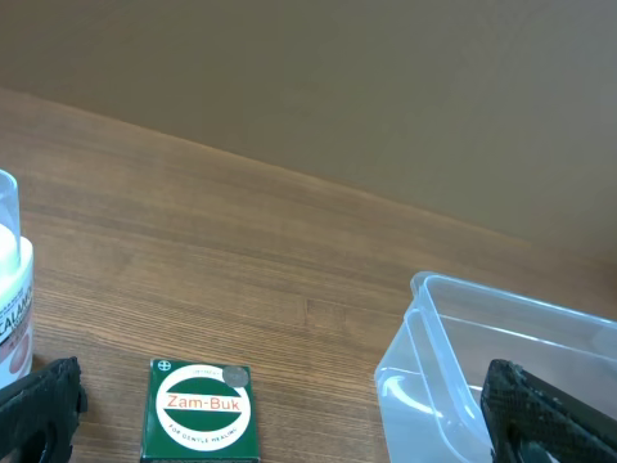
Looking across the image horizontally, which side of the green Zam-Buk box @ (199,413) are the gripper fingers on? right
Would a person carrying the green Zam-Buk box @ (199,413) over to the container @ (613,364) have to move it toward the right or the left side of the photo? right
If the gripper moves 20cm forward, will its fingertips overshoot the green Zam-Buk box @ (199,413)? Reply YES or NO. YES.
